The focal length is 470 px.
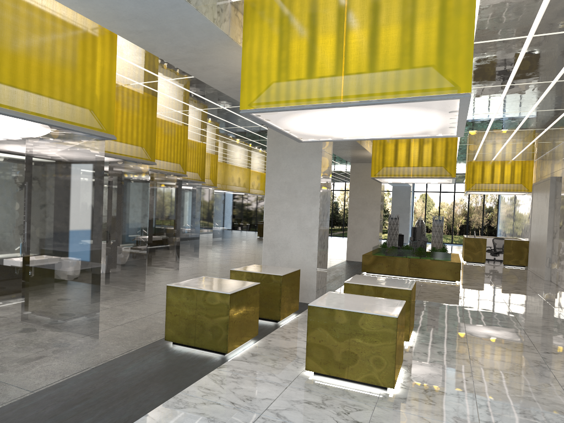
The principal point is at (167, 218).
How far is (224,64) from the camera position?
8982mm

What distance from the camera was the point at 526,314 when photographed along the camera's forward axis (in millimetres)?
13028

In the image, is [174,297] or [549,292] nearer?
[174,297]

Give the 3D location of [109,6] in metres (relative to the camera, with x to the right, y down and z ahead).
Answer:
(-0.80, -2.95, 6.55)

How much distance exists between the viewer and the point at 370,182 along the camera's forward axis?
25334mm

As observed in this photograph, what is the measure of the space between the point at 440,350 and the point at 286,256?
201 inches

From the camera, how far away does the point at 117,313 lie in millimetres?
11304

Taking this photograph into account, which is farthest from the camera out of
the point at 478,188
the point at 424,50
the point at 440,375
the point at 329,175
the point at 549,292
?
the point at 478,188

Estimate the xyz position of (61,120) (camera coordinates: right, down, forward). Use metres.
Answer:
(-1.76, -1.62, 7.80)

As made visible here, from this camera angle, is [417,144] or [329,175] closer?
[329,175]

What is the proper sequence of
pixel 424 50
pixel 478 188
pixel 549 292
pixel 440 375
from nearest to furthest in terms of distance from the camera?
pixel 424 50
pixel 440 375
pixel 549 292
pixel 478 188

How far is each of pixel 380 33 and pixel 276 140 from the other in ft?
24.8

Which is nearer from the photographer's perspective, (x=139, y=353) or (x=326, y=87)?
(x=326, y=87)

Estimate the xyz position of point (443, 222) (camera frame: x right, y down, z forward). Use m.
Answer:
(12.33, 0.16, 21.06)

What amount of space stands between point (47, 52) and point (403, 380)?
25.2 ft

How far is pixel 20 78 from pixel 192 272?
12956 mm

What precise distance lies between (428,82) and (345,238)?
45.4 metres

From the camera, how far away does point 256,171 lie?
132 ft

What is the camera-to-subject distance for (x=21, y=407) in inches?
235

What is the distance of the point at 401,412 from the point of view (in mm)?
6263

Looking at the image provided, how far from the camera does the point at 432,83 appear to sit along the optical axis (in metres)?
6.03

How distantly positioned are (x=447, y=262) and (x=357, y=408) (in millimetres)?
15143

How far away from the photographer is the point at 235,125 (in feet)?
60.9
